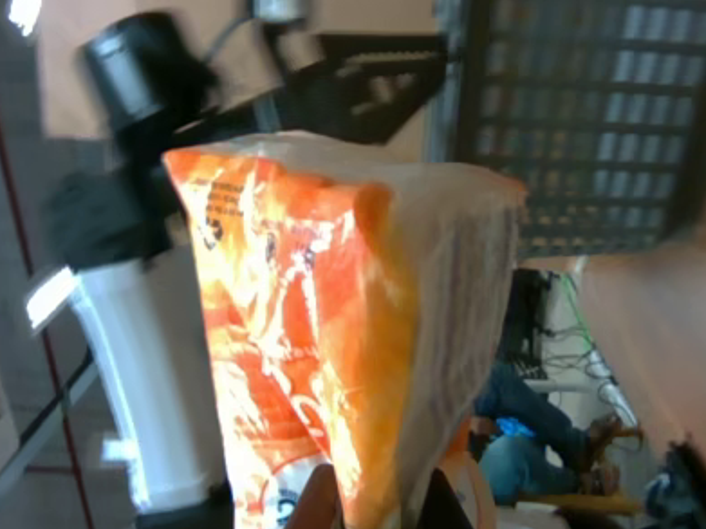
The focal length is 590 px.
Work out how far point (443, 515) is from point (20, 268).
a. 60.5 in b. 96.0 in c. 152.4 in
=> c. 152.4 in
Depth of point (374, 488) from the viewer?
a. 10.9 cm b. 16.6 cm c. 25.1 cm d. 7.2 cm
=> d. 7.2 cm
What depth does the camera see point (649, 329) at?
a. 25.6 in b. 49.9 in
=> a. 25.6 in
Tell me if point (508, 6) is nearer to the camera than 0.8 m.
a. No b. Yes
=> b. Yes
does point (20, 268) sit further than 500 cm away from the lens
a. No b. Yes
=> a. No
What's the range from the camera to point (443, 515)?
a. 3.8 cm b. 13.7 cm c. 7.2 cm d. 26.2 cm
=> c. 7.2 cm
